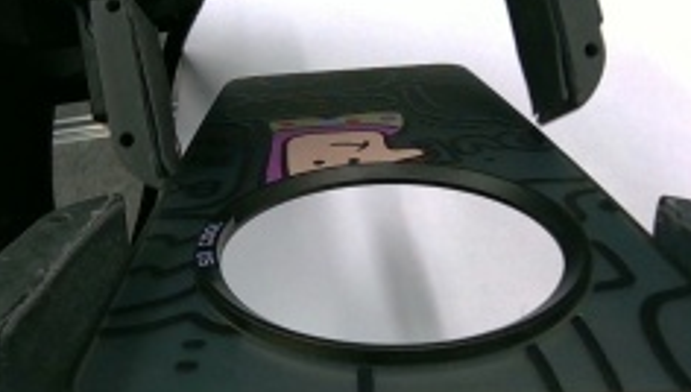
Prompt: Distance, the phone case at x=385, y=203 to pixel x=370, y=291? Answer in m. Round it. Digits only.
Response: 0.05

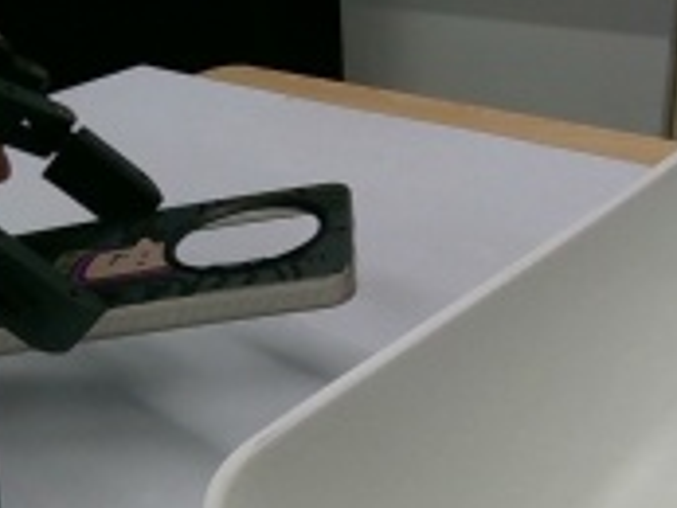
Prompt: Distance, pixel x=381, y=146 to the case at x=287, y=267? Answer in m. Round it. Digits only.
Response: 0.29

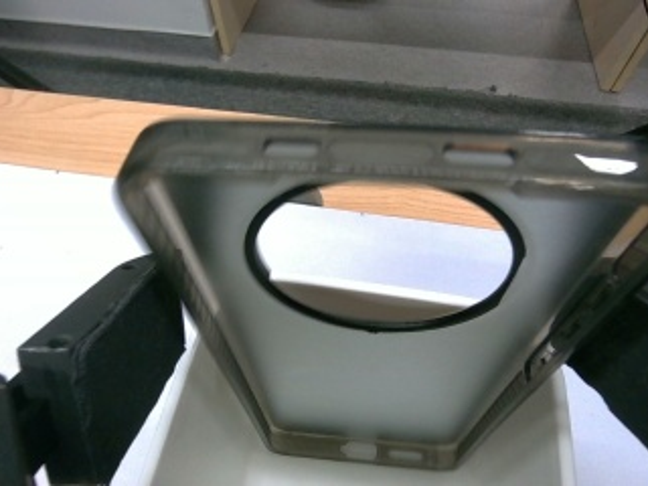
Prompt: Distance, pixel x=640, y=35 to pixel x=29, y=266? Answer in m. Round it. Digits only.
Response: 1.44

